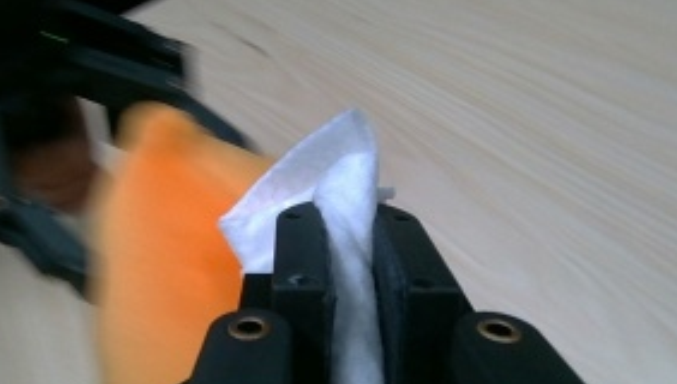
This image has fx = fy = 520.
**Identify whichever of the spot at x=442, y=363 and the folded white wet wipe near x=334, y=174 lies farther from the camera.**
Looks like the folded white wet wipe near x=334, y=174.

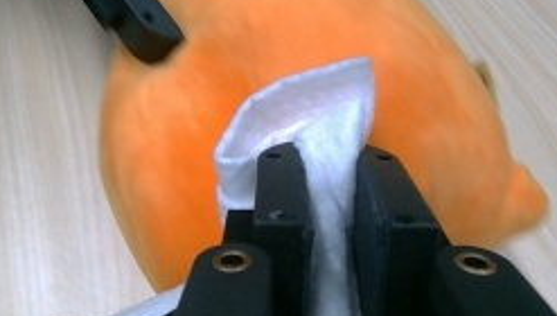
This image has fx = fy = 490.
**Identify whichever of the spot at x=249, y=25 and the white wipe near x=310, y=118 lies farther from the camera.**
Looks like the spot at x=249, y=25.

